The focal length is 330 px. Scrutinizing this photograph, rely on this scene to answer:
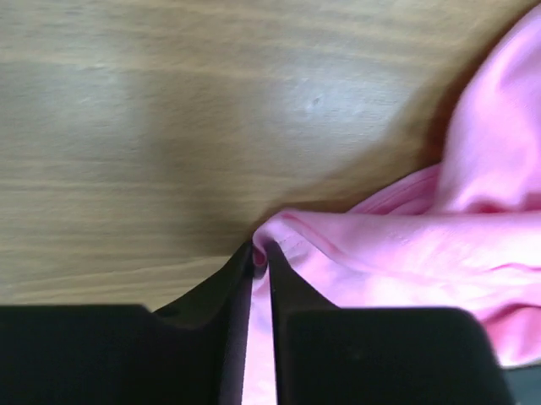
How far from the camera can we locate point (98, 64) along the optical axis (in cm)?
9.3

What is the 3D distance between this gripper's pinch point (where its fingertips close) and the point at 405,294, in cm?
7.5

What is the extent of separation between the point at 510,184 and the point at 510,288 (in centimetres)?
7.3

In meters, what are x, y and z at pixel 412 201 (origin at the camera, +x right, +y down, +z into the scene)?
(0.060, -0.002, 0.142)

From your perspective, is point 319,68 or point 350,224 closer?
point 319,68

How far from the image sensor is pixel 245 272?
0.340 feet

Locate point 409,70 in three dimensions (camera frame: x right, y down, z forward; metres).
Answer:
(0.047, -0.047, 0.114)

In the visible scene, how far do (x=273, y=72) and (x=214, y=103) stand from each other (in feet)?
0.070

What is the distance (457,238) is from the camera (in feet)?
0.390

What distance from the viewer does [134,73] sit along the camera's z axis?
0.318ft

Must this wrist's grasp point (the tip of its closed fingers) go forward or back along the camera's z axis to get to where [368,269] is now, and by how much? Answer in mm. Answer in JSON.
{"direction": "back", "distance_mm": 20}

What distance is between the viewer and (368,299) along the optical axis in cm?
15.8

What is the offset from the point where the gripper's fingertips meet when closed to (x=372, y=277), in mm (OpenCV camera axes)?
(52, 13, 1)

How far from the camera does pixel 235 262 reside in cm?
11.3

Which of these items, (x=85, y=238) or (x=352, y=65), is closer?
(x=352, y=65)

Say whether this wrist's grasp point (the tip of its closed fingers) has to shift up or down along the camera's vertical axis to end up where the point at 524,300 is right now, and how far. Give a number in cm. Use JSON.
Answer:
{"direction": "down", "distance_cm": 3.2}

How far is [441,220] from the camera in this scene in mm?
120

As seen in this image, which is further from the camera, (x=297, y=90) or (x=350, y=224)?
(x=350, y=224)

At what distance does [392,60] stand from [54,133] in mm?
112

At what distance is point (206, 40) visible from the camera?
0.313 ft

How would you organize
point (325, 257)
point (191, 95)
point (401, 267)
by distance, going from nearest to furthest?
point (191, 95) < point (401, 267) < point (325, 257)

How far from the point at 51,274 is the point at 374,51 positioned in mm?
152

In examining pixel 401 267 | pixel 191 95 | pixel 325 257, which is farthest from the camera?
pixel 325 257

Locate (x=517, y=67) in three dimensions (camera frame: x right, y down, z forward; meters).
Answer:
(0.082, -0.047, 0.110)

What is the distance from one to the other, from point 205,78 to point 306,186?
0.058 meters

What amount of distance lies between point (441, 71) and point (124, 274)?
151 millimetres

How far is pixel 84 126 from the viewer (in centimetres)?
10.3
